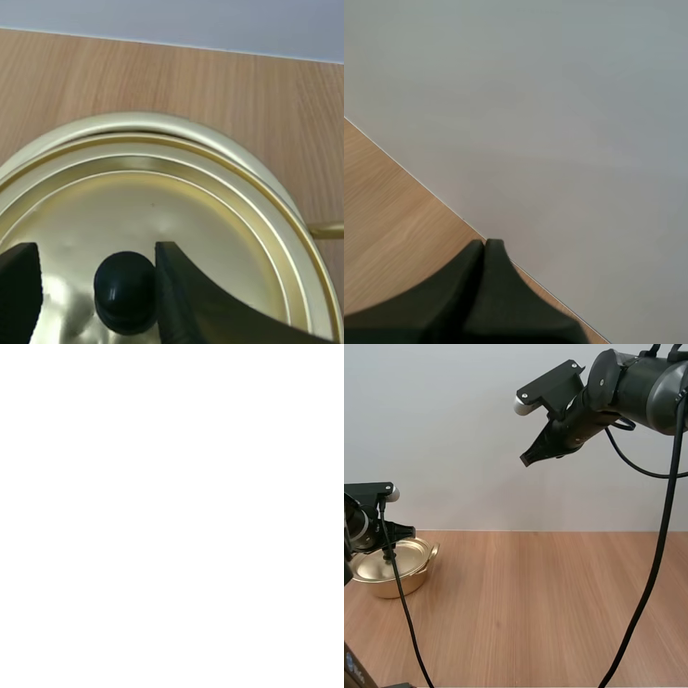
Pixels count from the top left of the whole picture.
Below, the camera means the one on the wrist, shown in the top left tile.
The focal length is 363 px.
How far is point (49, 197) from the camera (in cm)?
16.4
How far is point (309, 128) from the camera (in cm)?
26.8
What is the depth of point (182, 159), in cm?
16.5
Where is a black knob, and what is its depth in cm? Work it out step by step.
Location: (125, 289)
Endpoints: (124, 251), (124, 335)
Size in pixels = 335 − 251 = 84 px
Real size ≈ 3.0 cm
Distance = focal length × real size / size in pixels = 363 × 3.0 / 84 = 13.0 cm
